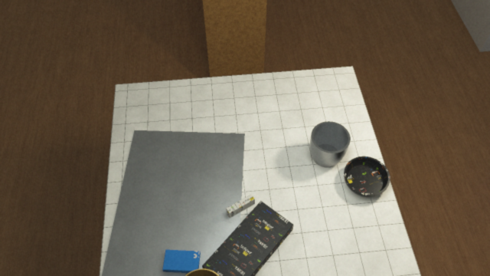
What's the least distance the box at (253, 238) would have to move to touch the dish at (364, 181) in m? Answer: 0.150 m.
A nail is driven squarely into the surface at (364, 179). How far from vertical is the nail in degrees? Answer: 0°.
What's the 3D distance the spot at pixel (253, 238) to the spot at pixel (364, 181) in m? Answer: 0.278 m.
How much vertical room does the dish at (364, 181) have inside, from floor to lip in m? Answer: 0.019 m.
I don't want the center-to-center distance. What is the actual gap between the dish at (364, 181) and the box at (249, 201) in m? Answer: 0.196 m.
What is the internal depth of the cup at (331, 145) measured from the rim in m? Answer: 0.067 m.
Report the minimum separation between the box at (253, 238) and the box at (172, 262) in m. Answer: 0.008 m.
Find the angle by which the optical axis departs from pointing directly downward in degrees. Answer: 36°.
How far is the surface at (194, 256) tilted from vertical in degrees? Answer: 90°.
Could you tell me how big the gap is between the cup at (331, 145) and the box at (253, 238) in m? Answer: 0.153 m.
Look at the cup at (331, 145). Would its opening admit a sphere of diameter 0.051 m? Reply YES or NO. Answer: YES.
